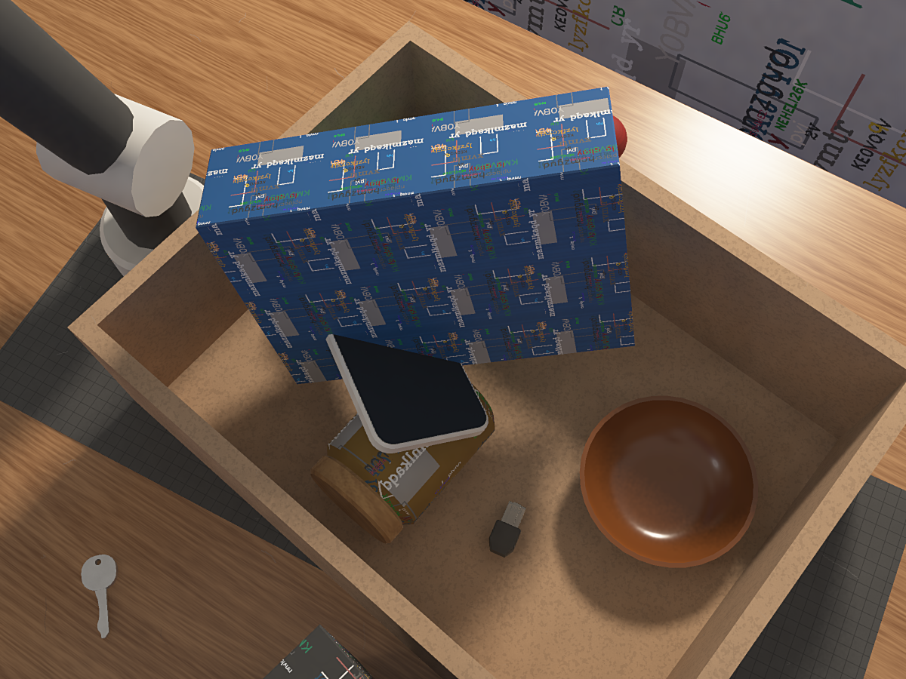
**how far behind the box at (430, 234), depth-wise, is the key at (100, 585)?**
Around 125 mm deeper.

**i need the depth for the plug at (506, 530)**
I'd say 600 mm.

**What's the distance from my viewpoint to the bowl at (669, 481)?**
It's roughly 621 mm from the lens.

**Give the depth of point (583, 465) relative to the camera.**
601 mm from the camera.

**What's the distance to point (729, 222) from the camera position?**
About 711 mm.

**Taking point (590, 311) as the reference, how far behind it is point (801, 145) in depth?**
It's 483 mm farther away.

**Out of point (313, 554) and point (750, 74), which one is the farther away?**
Point (750, 74) sits farther back.

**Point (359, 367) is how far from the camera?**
The depth is 544 mm.

